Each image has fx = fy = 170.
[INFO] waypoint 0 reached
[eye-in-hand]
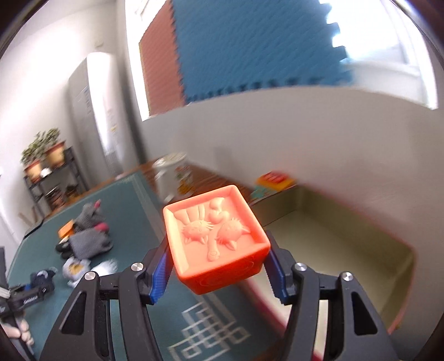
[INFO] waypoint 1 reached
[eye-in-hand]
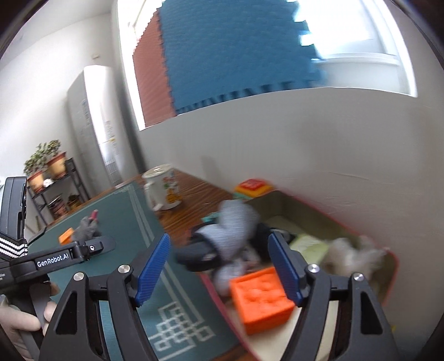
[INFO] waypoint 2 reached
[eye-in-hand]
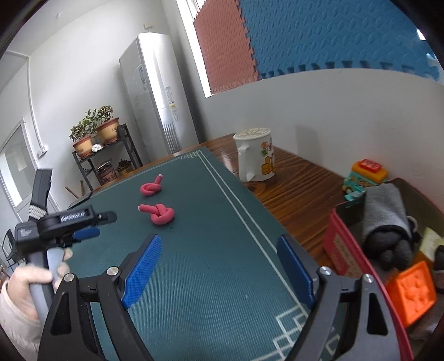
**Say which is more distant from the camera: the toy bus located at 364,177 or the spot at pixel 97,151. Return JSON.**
{"answer": "spot at pixel 97,151"}

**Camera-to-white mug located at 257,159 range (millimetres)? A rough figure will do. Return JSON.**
{"answer_mm": 343}

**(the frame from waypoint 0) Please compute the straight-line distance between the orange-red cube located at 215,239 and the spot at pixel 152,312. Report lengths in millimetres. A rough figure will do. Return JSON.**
{"answer_mm": 177}

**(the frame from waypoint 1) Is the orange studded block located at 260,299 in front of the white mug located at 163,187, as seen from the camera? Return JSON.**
{"answer": true}

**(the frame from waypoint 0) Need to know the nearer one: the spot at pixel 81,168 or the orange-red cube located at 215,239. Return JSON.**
{"answer": "orange-red cube located at 215,239"}

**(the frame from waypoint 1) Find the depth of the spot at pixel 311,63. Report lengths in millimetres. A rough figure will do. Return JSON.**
{"answer_mm": 174}

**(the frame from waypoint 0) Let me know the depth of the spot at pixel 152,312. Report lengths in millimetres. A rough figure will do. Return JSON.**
{"answer_mm": 172}

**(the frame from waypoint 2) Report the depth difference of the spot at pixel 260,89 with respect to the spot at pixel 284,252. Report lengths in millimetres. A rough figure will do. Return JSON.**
{"answer_mm": 373}

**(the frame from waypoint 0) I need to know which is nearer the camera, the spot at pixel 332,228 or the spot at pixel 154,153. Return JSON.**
{"answer": "spot at pixel 332,228"}

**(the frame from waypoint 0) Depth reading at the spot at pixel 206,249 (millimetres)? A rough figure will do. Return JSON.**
{"answer_mm": 93}

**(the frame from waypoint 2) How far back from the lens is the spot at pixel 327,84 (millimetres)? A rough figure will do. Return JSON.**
{"answer_mm": 238}

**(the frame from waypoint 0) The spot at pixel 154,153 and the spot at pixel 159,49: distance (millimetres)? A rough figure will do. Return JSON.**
{"answer_mm": 733}

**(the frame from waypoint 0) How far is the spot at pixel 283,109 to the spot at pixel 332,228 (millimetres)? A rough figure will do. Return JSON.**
{"answer_mm": 218}

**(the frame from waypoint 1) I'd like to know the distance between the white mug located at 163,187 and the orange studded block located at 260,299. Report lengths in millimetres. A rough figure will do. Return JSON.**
{"answer_mm": 351}

